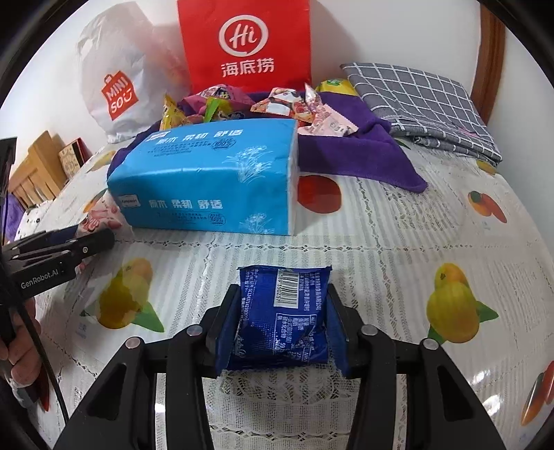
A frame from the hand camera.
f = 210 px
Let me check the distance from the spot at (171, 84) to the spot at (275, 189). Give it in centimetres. 38.5 centimetres
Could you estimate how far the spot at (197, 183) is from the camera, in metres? 0.126 metres
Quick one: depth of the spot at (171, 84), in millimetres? 298 millimetres
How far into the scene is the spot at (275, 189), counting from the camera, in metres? 0.124 metres
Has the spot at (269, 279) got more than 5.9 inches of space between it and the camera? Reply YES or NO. NO
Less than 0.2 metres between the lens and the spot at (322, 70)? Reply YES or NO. NO
